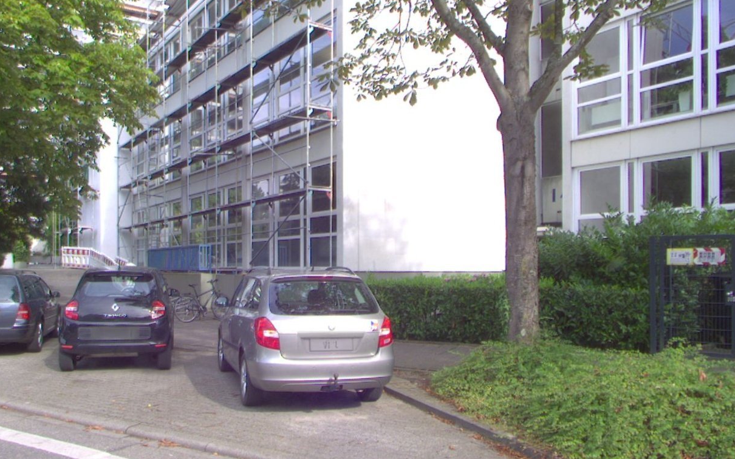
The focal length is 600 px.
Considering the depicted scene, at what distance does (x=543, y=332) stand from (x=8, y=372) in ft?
23.8

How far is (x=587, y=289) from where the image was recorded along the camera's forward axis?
36.5 feet

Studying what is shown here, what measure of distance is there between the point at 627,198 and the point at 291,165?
929cm

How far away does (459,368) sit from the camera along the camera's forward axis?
26.8ft

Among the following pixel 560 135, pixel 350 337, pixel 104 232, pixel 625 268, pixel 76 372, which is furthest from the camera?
pixel 104 232

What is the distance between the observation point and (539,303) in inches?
280

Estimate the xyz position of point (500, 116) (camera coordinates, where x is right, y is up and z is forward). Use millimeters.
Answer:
(1526, 1256, 7310)

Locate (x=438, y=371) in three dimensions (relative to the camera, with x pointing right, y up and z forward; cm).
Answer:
(103, -203, 897)

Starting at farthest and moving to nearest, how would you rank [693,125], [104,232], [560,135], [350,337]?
[104,232]
[560,135]
[693,125]
[350,337]

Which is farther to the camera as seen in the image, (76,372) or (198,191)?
(198,191)

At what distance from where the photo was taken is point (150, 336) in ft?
27.6

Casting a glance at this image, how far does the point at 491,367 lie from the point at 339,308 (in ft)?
6.99

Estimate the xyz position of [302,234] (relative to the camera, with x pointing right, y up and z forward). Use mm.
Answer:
(-1906, -149, 17068)

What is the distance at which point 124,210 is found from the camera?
1161 inches

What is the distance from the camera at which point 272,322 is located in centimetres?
600

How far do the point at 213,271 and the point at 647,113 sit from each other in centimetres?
1460

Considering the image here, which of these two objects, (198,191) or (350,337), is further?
(198,191)

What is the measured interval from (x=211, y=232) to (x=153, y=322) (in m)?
16.6

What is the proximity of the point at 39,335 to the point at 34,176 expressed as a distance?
9551 millimetres

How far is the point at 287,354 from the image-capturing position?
5.94m

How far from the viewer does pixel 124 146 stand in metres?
29.4

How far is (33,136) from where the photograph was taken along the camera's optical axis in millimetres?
16709

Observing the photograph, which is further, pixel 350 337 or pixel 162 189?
pixel 162 189
